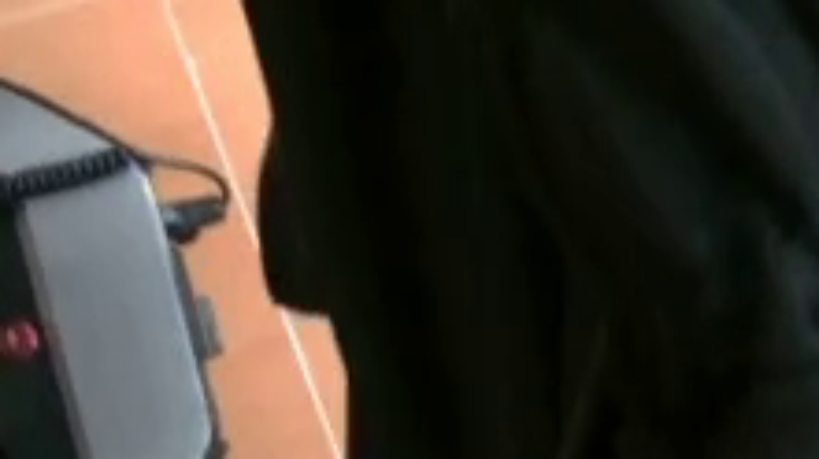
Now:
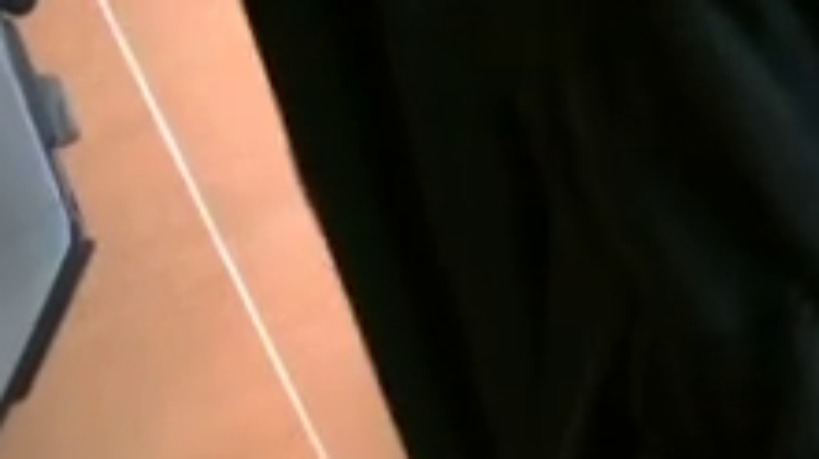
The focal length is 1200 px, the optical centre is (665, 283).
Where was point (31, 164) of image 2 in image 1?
[183, 373]
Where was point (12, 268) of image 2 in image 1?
out of view
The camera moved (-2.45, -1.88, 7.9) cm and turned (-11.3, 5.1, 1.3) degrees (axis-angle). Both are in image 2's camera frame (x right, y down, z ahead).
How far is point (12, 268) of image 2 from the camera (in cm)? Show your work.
Match in image 1: out of view, so can't triangulate
Estimated depth ≈ 80.8 cm
